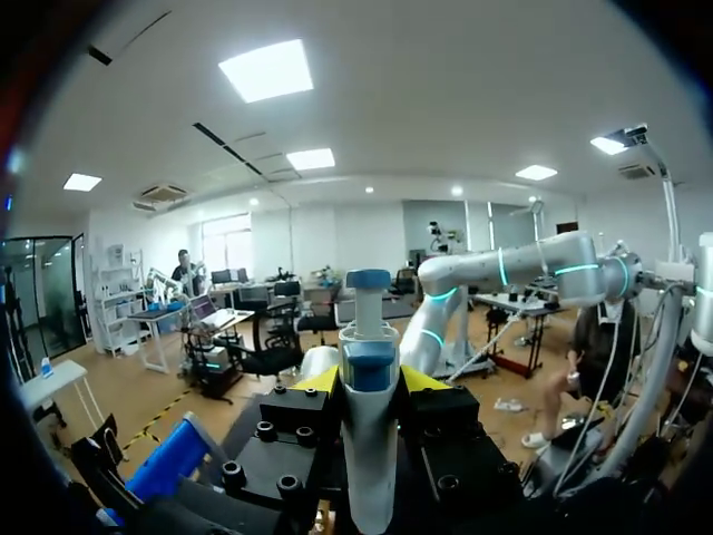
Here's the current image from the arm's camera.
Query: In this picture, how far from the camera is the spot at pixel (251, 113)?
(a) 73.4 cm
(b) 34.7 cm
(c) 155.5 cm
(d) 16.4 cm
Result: (c)
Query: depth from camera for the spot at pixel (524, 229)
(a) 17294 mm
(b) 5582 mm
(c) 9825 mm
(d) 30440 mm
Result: (b)
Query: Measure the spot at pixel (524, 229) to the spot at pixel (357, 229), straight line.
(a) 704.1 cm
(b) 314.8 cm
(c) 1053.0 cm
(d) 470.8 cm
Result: (d)
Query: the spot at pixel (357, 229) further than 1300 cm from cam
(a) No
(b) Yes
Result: (a)
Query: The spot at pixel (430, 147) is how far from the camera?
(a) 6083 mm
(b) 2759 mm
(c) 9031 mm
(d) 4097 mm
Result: (b)
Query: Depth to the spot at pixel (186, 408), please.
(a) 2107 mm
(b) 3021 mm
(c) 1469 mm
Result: (c)
